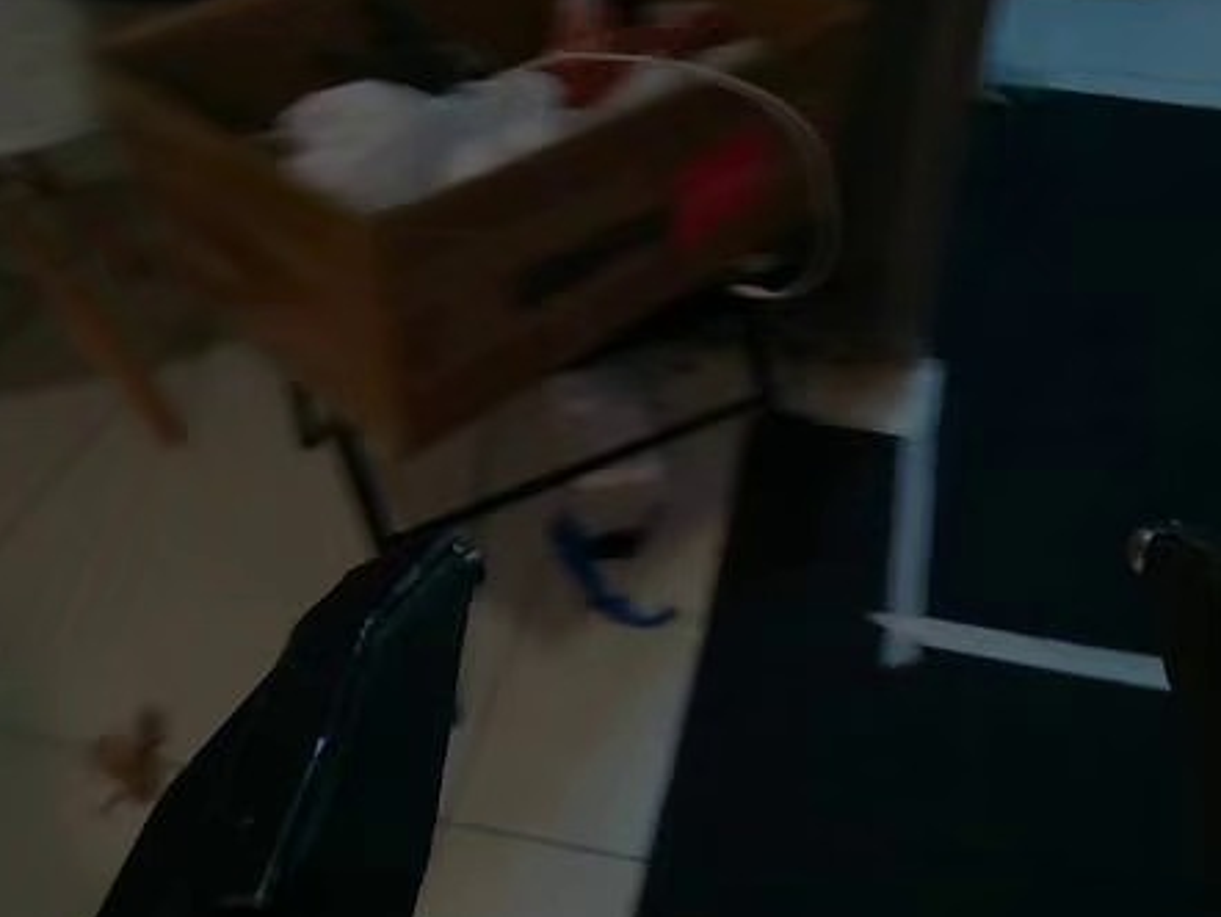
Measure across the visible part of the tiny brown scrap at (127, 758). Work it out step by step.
Real size ≈ 5.6 cm
Edge pixels: (93, 764), (161, 754)
Size in pixels = sqrt((161 - 93)^2 + (764 - 754)^2) = 69 px
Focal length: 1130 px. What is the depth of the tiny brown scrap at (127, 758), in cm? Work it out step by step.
Distance from the camera = focal length * real size / size in pixels = 1130 * 5.6 / 69 = 91.7 cm
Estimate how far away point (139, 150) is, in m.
0.771
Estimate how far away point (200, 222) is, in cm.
76.3
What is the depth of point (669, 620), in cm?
107.1
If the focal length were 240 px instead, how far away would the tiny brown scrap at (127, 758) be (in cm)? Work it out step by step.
Distance from the camera = focal length * real size / size in pixels = 240 * 5.6 / 69 = 19.5 cm
